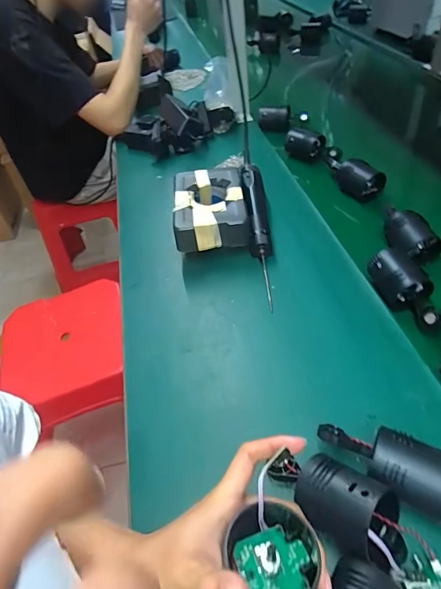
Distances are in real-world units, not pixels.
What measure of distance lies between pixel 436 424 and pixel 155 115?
0.816m

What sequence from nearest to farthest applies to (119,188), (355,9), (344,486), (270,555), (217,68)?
(270,555) → (344,486) → (119,188) → (217,68) → (355,9)

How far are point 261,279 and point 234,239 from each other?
0.073 metres

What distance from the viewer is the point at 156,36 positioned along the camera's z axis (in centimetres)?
101.0

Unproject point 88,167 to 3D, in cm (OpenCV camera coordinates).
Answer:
(-47.1, -45.2, 132.4)

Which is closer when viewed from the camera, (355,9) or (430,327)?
(430,327)

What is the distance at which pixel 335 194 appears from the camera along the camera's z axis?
83.1cm

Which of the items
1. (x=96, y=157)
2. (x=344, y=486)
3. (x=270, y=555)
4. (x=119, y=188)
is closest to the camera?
(x=270, y=555)

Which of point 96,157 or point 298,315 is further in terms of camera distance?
point 96,157

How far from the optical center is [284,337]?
0.510 meters

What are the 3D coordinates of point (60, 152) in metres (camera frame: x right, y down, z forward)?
(-0.546, -0.485, 1.260)

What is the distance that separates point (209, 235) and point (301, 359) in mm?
216

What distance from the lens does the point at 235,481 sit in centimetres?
27.7

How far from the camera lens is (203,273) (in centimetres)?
60.1

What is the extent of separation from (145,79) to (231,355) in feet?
3.052

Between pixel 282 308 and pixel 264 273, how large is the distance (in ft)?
0.230

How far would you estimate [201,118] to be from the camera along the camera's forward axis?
2.880 feet

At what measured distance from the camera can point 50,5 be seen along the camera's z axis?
1096 mm

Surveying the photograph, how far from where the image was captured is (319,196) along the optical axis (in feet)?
2.781

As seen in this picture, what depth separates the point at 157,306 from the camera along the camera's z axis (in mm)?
567

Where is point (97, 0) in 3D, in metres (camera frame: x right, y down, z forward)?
(-0.364, -0.866, 1.043)

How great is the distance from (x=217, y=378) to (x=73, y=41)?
1272 mm

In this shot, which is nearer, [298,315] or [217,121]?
[298,315]
